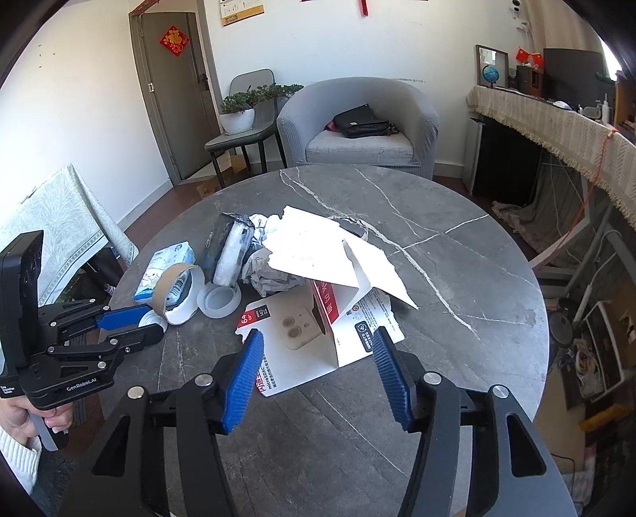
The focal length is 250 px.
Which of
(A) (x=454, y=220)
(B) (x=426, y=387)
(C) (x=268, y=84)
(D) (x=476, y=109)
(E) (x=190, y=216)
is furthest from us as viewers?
(C) (x=268, y=84)

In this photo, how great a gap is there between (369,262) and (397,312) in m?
0.043

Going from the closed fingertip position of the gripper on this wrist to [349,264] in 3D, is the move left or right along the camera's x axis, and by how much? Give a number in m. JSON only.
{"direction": "right", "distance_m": 0.020}

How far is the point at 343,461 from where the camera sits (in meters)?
0.104

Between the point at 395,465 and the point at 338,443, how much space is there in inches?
1.43

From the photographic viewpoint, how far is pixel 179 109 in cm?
181.3

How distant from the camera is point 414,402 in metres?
0.066

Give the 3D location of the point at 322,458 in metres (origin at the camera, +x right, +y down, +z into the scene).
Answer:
(0.003, 0.108, 0.107)

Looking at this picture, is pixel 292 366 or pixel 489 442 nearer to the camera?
pixel 489 442

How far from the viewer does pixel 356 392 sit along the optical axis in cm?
13.6

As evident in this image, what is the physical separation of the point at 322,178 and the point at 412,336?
281mm

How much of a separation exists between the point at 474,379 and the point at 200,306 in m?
0.219

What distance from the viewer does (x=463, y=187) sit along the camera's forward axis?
133.3cm

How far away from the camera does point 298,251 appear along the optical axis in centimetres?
14.4

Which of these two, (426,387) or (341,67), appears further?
(341,67)

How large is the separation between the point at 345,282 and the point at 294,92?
1.466 m

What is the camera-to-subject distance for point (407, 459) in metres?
0.099

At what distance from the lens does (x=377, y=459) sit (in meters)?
0.102

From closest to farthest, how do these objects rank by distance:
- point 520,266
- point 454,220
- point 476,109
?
point 520,266
point 454,220
point 476,109

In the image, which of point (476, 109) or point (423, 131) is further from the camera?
point (476, 109)

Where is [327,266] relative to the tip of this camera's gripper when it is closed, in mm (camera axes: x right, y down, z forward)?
(5, -37, 16)

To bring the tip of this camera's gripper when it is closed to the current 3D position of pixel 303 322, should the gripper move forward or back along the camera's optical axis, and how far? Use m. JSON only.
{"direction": "forward", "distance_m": 0.043}

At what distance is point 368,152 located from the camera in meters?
0.943

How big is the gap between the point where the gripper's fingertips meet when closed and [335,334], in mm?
38

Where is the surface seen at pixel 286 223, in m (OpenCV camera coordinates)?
(-0.021, -0.030, 0.163)

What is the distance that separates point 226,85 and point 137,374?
1903 mm

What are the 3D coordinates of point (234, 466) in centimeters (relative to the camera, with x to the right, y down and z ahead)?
(-5.0, 12.0, 10.4)
